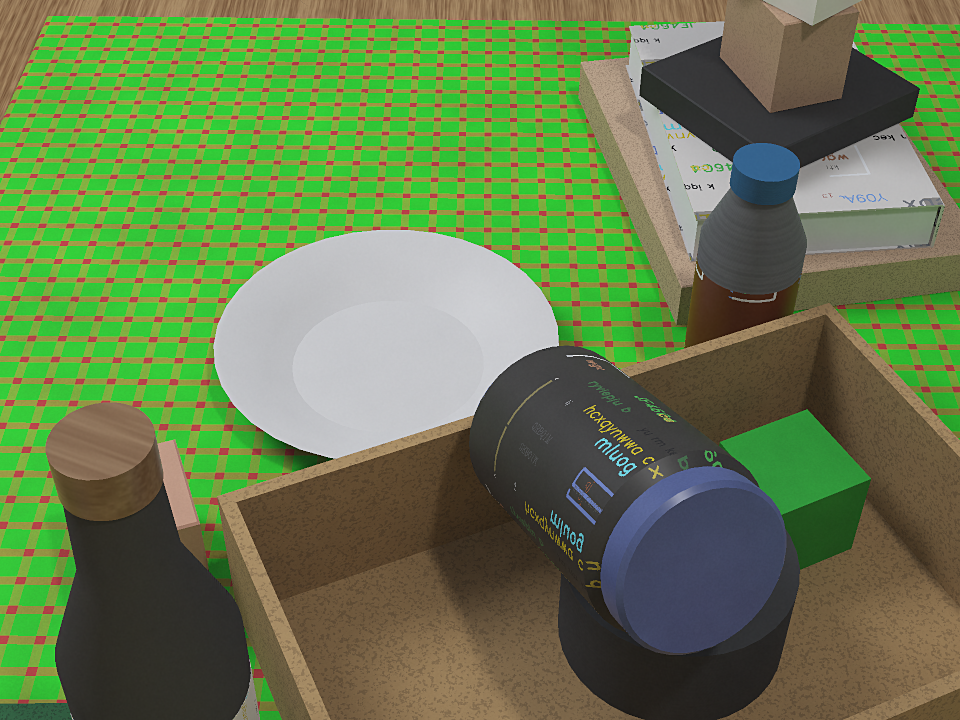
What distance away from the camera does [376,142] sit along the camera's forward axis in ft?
2.991

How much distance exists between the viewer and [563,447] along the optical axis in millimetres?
539

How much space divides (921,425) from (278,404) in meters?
0.307

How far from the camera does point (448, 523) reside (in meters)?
0.663

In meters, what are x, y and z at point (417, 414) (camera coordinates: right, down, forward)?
(-0.031, 0.027, 0.732)

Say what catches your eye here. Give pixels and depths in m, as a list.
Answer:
- bottle [749, 248]: 0.665 m
- block [806, 482]: 0.637 m

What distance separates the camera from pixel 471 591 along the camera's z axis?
65.2 cm

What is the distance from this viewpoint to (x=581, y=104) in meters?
0.943

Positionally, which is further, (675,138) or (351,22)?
(351,22)

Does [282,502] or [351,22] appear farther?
[351,22]

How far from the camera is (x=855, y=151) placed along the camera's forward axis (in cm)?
80.9

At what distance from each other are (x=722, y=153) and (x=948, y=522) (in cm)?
25.9

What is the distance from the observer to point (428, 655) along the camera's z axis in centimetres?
62.7

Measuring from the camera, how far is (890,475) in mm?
670

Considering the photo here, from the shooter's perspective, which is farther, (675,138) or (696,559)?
(675,138)

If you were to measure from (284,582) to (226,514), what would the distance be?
0.064 m

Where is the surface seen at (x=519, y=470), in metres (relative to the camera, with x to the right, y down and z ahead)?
(0.015, 0.042, 0.558)

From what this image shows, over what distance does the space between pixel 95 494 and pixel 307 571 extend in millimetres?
253
